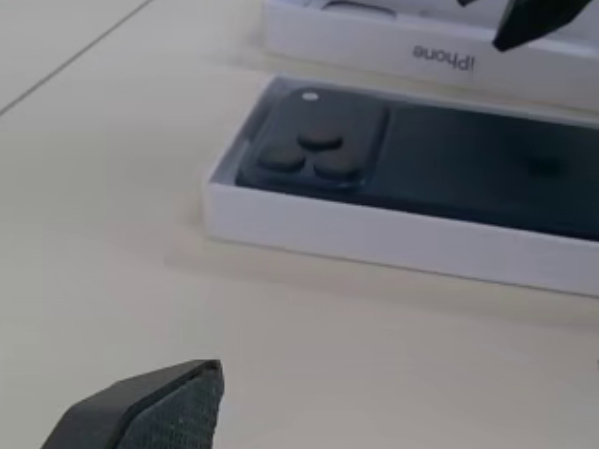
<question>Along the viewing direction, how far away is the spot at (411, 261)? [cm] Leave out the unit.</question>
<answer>24.4</answer>
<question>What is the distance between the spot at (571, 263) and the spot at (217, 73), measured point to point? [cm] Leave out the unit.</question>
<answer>20.3</answer>
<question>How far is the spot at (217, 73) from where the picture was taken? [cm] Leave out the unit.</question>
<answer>36.9</answer>
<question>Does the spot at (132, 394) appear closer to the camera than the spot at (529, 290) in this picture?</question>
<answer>yes</answer>
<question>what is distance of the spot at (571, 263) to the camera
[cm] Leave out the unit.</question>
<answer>22.9</answer>
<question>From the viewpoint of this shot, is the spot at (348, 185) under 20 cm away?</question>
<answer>no</answer>
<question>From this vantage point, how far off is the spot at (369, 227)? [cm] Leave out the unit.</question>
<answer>23.9</answer>
